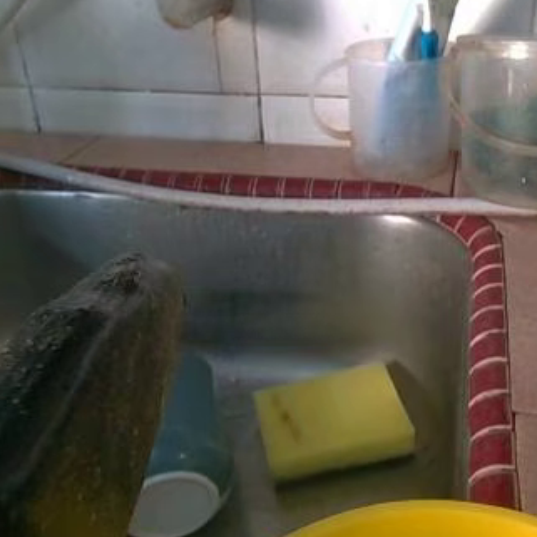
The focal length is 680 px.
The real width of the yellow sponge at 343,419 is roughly 91 mm.
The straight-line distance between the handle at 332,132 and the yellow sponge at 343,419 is 203 mm.
